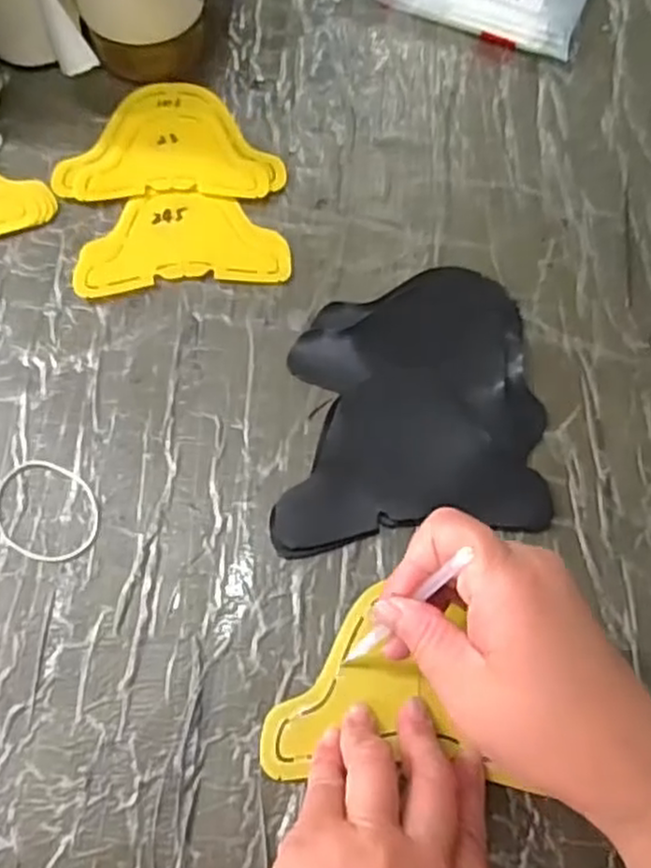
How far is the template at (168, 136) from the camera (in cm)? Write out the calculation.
Edges: (52, 173), (287, 170)
Physical span ~ 15.7 cm
Apparent span = sqrt((287 - 52)**2 + (173 - 170)**2) = 235 px
Focal length ~ 730 px
Distance = focal length * physical span / apparent span = 730 * 15.7 / 235 = 48.8 cm
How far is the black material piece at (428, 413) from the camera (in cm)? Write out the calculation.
Edges: (413, 276), (413, 526)
Physical span ~ 14.1 cm
Apparent span = 526 - 276 = 250 px
Distance = focal length * physical span / apparent span = 730 * 14.1 / 250 = 41.2 cm
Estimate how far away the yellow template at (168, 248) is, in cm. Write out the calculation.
Edges: (72, 271), (290, 252)
Physical span ~ 13.6 cm
Apparent span = sqrt((290 - 72)**2 + (271 - 252)**2) = 219 px
Distance = focal length * physical span / apparent span = 730 * 13.6 / 219 = 45.3 cm
